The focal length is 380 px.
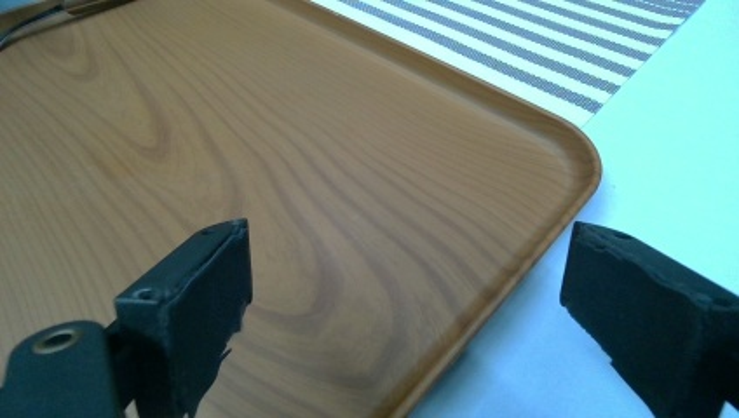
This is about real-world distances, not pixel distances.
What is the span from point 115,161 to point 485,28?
0.795ft

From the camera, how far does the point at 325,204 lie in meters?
0.167

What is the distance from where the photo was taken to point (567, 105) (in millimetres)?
208

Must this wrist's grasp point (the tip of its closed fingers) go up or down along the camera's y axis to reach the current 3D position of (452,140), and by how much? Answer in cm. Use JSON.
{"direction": "up", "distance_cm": 4.1}

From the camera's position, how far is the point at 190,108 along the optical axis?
0.212m

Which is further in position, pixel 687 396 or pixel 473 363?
pixel 473 363

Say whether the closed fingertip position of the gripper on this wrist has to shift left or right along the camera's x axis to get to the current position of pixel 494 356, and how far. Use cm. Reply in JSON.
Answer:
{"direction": "right", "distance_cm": 3.3}

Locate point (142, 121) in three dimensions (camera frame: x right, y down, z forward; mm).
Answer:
(-125, -48, 208)

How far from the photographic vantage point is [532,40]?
0.250m

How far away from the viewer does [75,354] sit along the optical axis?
0.178 feet

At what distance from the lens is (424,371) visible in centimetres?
12.2

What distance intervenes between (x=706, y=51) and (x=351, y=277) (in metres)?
0.266

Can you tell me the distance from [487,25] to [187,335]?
275mm

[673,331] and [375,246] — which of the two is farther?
[375,246]

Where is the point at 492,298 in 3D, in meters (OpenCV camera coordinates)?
(0.045, 0.032, 0.136)

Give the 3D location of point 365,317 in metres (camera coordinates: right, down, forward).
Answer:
(-0.001, 0.039, 0.134)

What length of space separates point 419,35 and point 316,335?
214 mm

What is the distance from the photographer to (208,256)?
7.3cm

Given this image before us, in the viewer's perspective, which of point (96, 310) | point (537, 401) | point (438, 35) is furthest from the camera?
point (438, 35)

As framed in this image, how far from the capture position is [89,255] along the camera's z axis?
0.510 ft

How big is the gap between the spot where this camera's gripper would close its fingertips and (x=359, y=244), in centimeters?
4.3

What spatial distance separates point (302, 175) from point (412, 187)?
0.051 m

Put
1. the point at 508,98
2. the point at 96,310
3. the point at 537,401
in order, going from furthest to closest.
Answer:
the point at 508,98 > the point at 96,310 > the point at 537,401

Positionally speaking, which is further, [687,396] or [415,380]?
[415,380]

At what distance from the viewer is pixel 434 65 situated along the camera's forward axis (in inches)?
8.49

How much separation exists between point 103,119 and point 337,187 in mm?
145

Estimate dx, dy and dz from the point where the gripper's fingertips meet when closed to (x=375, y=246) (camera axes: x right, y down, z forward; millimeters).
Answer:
(-6, 9, 40)
